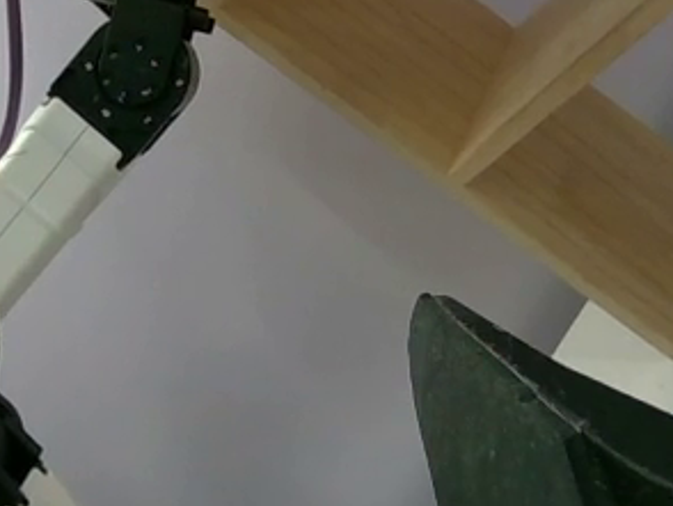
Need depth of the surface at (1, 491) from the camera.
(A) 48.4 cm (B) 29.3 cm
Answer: A
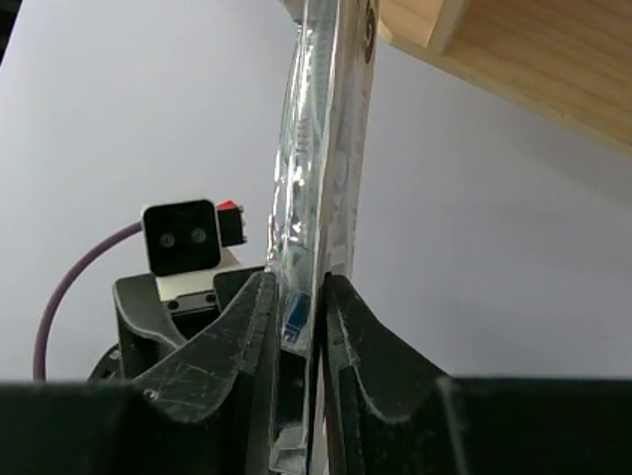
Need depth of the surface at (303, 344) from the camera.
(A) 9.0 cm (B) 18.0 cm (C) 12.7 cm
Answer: C
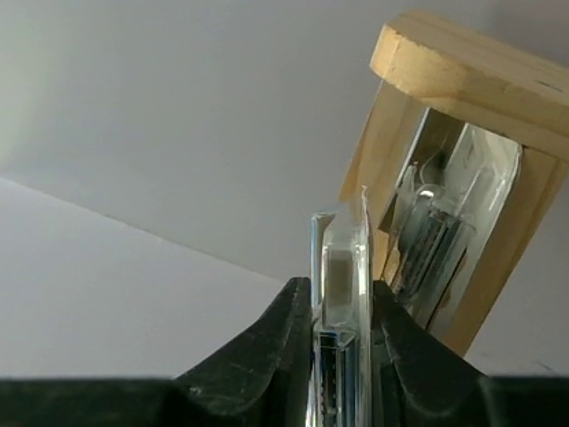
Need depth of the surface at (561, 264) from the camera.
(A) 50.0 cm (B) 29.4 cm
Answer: A
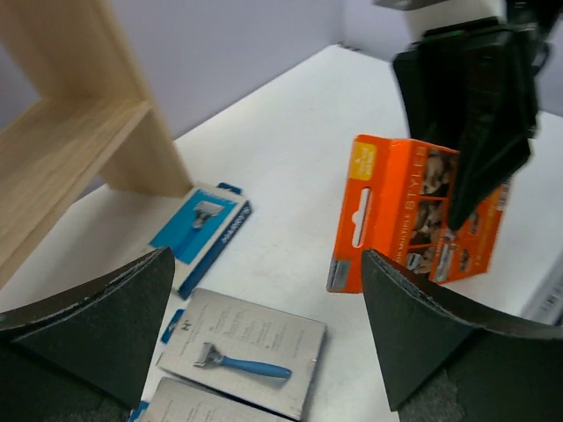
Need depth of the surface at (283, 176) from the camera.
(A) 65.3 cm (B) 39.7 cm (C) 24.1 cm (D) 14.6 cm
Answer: A
